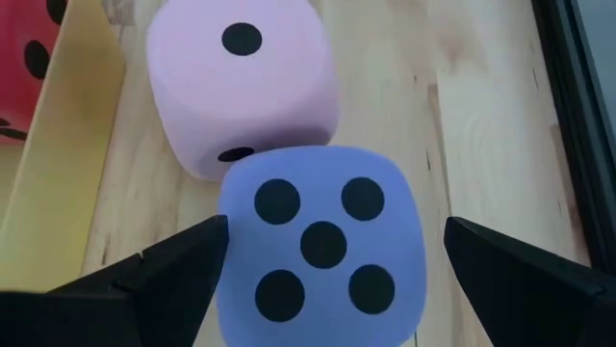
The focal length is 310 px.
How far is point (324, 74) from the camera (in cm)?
13.7
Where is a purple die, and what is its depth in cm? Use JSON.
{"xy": [320, 244], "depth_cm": 11.3}
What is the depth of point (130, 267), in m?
0.067
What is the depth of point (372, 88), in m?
0.227
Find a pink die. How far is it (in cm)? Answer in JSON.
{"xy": [241, 82], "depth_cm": 12.8}
